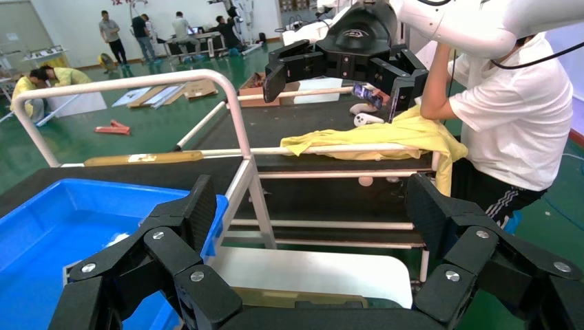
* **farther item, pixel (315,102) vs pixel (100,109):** pixel (100,109)
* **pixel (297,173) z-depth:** 3.8 feet
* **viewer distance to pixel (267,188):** 5.3 feet
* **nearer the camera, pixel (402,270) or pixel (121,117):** pixel (402,270)
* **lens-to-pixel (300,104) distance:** 5.6 feet
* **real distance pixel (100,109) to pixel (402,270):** 15.3 feet
